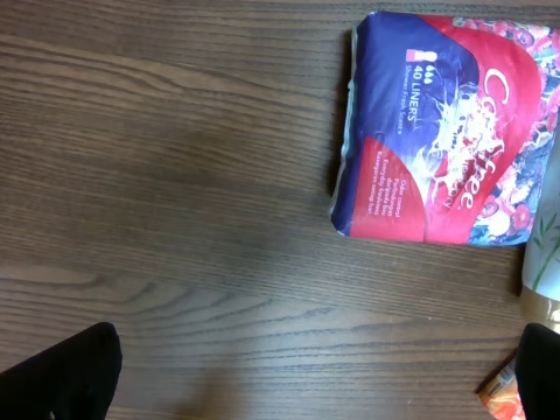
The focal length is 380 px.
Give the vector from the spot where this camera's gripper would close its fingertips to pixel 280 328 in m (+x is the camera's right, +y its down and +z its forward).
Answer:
(-0.006, 0.063, 0.216)

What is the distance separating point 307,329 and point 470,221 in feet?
0.519

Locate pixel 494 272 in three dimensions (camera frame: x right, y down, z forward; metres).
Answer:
(0.173, 0.050, 0.291)

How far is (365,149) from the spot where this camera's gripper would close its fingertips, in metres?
0.147

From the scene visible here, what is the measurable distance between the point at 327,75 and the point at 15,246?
0.265 meters

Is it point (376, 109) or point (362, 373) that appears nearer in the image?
point (376, 109)

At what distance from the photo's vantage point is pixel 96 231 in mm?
296

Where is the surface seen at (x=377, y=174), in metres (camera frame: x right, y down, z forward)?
(0.058, -0.021, 0.219)

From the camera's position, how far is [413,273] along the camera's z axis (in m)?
0.294

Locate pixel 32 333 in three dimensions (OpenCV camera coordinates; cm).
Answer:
(-19.9, 9.9, 32.1)

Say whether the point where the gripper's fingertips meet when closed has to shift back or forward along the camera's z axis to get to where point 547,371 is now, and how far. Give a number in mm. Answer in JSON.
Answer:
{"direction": "back", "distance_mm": 24}

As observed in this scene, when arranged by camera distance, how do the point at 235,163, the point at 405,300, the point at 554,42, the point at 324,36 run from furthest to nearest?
the point at 405,300 > the point at 235,163 > the point at 324,36 > the point at 554,42

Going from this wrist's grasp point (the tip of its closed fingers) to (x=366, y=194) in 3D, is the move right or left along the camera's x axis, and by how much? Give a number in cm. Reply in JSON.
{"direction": "right", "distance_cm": 4.5}

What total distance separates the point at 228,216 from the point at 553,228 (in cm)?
23.4

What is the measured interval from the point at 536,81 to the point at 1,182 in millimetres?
359

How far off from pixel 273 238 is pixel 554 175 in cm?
20.4

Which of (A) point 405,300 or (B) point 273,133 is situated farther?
(A) point 405,300

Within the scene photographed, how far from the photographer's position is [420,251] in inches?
11.38

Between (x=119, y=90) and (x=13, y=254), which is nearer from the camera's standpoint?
(x=119, y=90)

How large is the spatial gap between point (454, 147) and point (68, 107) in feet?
0.841

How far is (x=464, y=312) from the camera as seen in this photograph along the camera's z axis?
0.989ft

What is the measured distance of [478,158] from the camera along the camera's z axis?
0.688 feet

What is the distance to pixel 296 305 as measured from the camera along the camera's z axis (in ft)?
1.001

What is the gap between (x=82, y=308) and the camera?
12.32 inches

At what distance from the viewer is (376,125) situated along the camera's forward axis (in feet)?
0.700

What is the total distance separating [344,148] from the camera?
237 millimetres

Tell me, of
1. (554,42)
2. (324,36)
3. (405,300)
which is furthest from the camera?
(405,300)
